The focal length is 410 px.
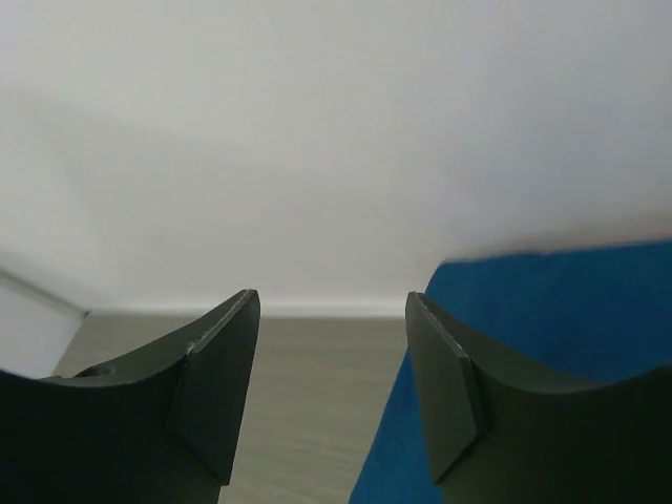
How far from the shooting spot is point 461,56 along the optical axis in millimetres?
200

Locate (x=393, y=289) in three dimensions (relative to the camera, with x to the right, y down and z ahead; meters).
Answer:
(0.058, 0.040, 0.433)

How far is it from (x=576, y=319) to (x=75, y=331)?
101.9cm

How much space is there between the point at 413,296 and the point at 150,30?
22.0 cm

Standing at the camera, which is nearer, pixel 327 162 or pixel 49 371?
pixel 327 162

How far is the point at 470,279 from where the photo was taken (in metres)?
0.299

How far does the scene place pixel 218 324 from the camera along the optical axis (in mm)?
106

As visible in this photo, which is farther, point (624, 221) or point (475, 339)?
point (624, 221)

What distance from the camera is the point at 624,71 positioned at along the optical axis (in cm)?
18.5

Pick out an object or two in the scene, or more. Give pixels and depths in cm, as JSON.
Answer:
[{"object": "navy tee", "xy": [546, 347], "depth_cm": 24.4}]

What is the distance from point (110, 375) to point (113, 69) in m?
0.272

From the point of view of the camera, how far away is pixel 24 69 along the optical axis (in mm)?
298

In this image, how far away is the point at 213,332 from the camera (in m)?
0.100

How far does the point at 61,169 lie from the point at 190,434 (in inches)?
17.04

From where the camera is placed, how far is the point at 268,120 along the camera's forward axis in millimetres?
274

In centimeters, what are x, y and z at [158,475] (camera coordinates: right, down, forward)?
(-3.1, 3.9, 7.1)

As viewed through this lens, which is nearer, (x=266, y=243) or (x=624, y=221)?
(x=624, y=221)

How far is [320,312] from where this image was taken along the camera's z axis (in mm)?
520
